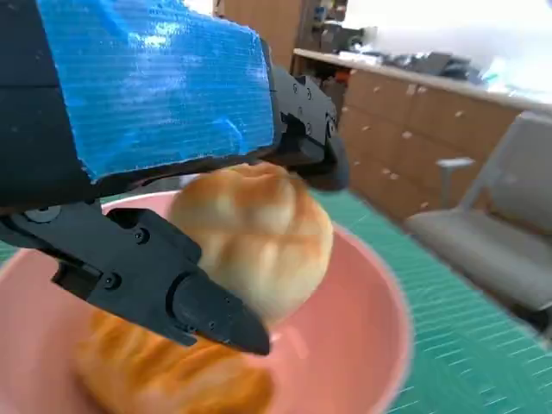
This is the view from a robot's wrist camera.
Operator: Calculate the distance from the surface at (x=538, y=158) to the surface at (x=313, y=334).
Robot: My estimate is 1.363 meters.
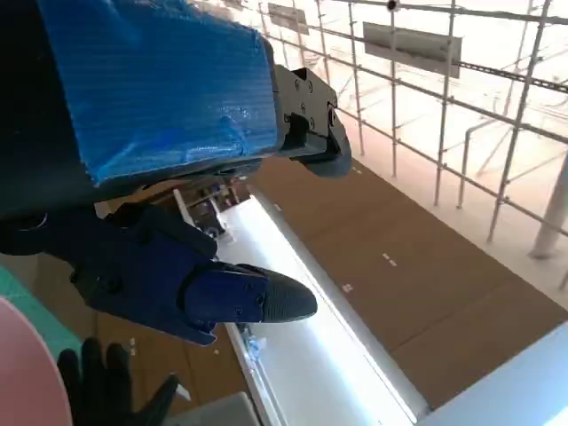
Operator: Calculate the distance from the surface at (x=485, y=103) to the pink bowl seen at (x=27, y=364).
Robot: My estimate is 2.938 meters.
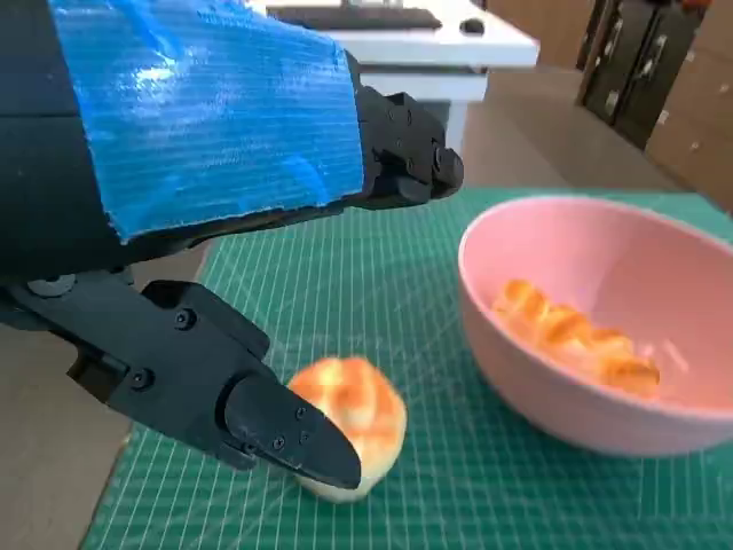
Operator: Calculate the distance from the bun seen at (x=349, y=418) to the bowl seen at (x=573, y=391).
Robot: My estimate is 0.109 meters.
